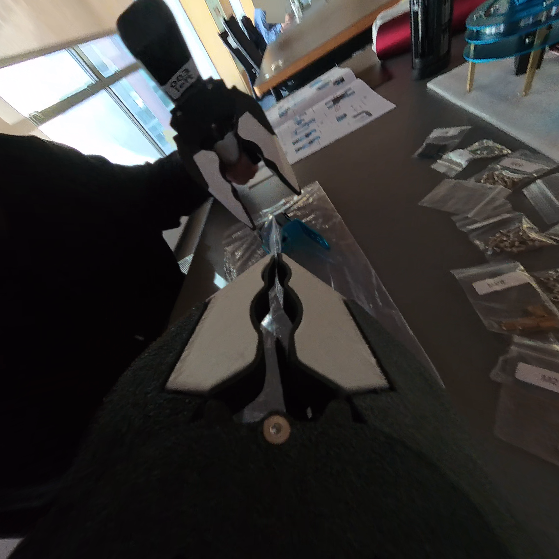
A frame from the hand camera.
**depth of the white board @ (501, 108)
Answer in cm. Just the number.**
26.7

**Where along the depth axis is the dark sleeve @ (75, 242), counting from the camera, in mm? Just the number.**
292

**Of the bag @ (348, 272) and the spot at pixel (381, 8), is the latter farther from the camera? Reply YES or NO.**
YES

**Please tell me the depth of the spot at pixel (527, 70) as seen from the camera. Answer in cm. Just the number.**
25.0

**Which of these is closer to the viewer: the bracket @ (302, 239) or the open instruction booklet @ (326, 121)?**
bracket

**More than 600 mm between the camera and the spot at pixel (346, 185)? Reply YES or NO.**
NO

